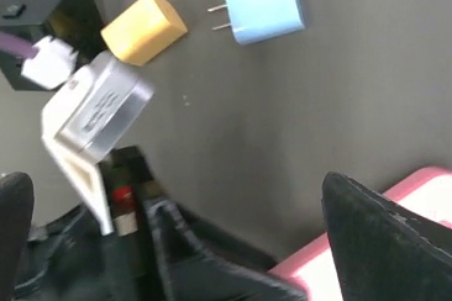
Left or right: which way does the yellow cube socket at pixel x=148, y=26 travel to reach the white plug at pixel x=50, y=68 in this shot? left
Hey, the gripper's getting a bit close to the light blue plug at pixel x=261, y=0 — which way should it scoot sideways to back off? left
From the camera's view, is the black cube socket at pixel x=36, y=6 to the left of my hand? Yes
Considering only the vertical axis of the image, is the black cube socket at pixel x=36, y=6 down or up from the white plug at pixel x=50, y=68? up
